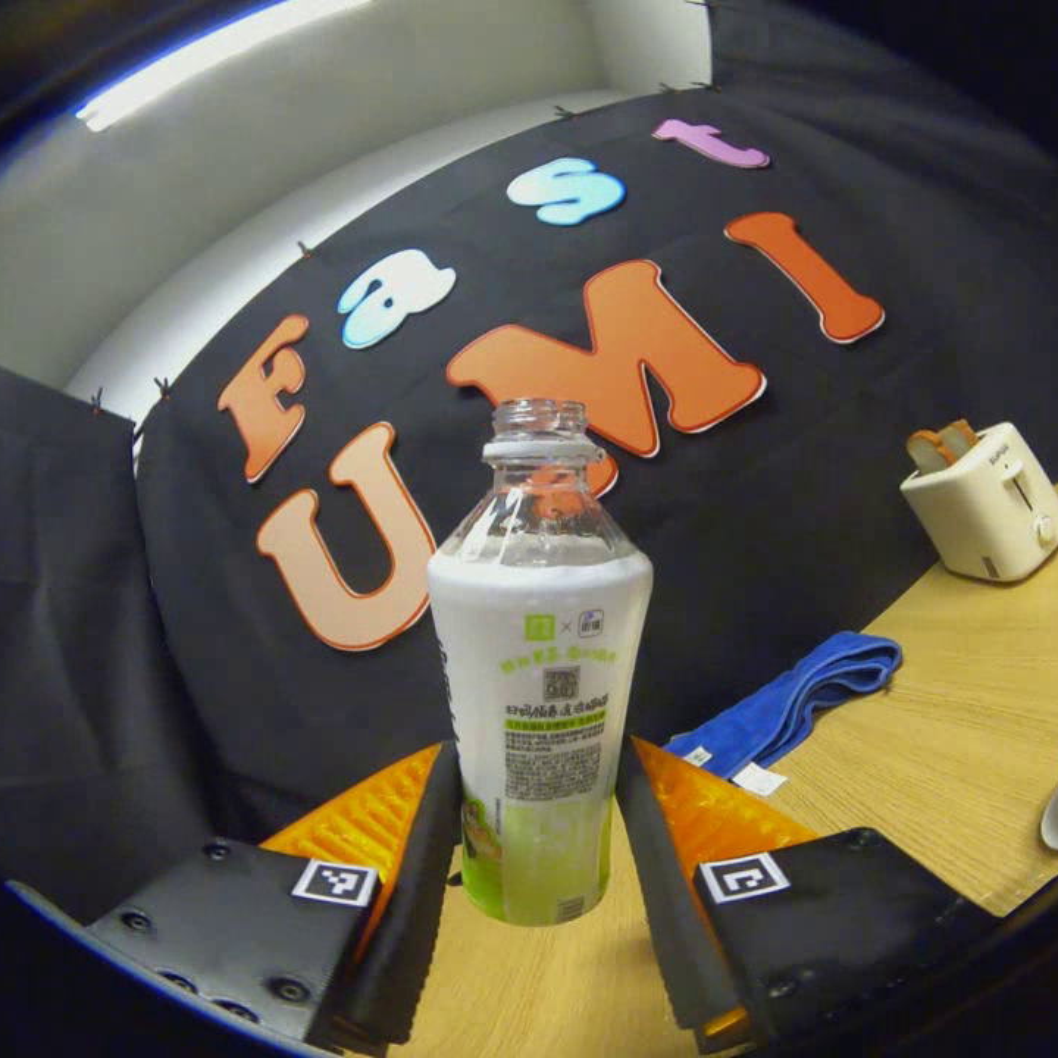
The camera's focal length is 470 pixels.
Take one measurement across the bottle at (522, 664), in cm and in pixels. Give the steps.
Physical span ≈ 4.6 cm
Endpoints: (446, 674), (638, 649)
Span in the image = sqrt((638 - 446)^2 + (674 - 649)^2) = 194 px
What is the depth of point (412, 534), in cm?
62.9
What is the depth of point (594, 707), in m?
0.103
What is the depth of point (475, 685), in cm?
10.3
